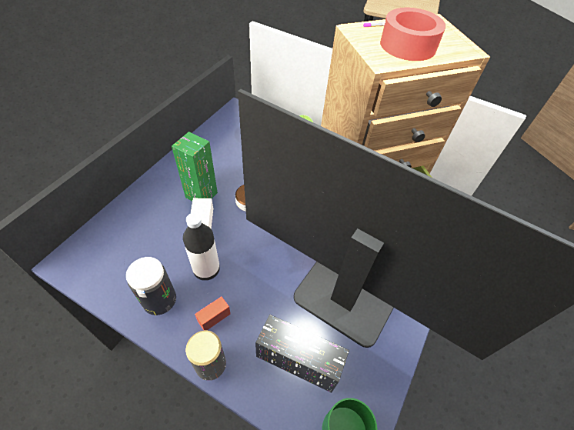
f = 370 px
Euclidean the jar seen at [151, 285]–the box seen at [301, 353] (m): 0.331
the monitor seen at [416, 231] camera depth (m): 0.602
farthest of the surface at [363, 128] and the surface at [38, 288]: surface at [38, 288]
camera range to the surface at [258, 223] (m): 0.896
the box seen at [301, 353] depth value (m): 0.721
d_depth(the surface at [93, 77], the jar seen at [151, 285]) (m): 1.698
